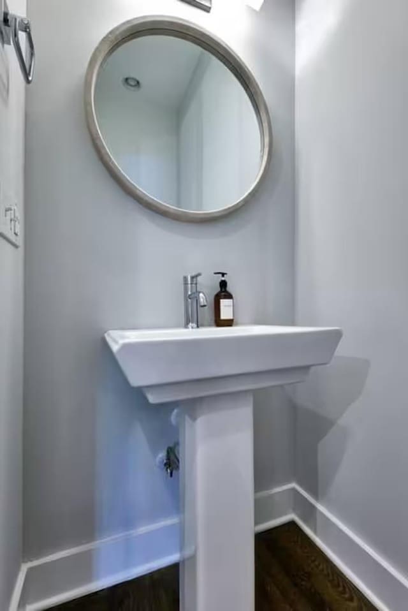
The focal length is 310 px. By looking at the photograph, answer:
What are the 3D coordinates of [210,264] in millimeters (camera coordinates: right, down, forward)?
(26, -157, 1176)

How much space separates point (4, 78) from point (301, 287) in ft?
3.70

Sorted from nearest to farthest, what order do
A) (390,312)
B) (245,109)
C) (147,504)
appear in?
(390,312), (147,504), (245,109)

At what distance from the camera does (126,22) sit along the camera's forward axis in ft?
3.46

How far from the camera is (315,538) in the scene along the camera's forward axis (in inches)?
45.6

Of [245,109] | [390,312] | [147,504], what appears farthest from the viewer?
[245,109]

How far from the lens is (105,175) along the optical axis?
103cm

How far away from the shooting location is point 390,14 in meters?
0.91

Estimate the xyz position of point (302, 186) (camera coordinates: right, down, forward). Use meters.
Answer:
(0.41, -0.50, 1.29)

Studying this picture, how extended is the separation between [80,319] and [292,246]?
0.91 meters

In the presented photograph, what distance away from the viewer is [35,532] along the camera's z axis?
925 millimetres

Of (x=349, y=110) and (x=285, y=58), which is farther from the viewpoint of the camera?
(x=285, y=58)

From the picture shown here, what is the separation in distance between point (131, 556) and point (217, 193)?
1.32m

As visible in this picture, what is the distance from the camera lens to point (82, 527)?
98 centimetres

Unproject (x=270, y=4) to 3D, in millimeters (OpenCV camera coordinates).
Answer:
(283, -1277, 1306)

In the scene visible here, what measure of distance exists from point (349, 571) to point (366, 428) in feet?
1.58

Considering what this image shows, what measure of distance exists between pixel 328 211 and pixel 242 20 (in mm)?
874

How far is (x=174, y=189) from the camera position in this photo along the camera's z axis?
3.74ft

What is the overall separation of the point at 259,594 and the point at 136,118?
64.2 inches

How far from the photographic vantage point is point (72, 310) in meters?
0.98

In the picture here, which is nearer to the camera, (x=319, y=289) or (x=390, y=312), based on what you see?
(x=390, y=312)

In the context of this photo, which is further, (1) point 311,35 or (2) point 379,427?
(1) point 311,35

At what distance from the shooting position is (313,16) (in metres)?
1.24
